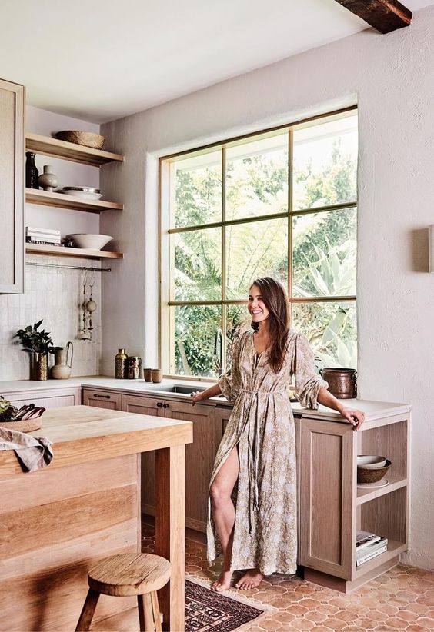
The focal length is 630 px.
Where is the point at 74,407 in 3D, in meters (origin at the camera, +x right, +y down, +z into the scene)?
(-0.63, 0.40, 2.79)

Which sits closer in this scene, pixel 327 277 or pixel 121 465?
pixel 121 465

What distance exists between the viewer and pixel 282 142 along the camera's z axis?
4258 mm

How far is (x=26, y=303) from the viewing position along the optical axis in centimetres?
491

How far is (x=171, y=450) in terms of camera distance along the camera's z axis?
96.3 inches

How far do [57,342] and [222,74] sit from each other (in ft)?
7.97

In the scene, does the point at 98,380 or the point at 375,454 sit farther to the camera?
the point at 98,380

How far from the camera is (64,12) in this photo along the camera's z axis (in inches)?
139

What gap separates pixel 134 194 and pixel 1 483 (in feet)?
11.2

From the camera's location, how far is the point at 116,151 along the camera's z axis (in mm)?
5312

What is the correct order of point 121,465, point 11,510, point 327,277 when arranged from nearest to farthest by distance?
point 11,510 → point 121,465 → point 327,277

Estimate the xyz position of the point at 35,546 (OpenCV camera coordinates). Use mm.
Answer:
(-632, 804, 2199)

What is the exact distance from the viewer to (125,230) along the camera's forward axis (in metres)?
5.20

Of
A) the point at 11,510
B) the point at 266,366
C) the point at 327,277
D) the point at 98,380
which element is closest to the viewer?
the point at 11,510

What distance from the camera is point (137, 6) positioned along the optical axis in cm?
345

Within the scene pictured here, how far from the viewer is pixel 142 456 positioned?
14.3ft

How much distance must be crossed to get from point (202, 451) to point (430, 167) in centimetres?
208

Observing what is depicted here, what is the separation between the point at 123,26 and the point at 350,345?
7.63ft

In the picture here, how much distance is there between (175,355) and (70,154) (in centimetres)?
183

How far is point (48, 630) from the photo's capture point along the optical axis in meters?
2.23

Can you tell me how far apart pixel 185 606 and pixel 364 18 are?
3108 mm

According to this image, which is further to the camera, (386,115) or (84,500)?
(386,115)

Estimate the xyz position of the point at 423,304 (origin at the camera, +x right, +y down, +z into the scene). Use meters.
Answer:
(1.13, -0.07, 3.44)
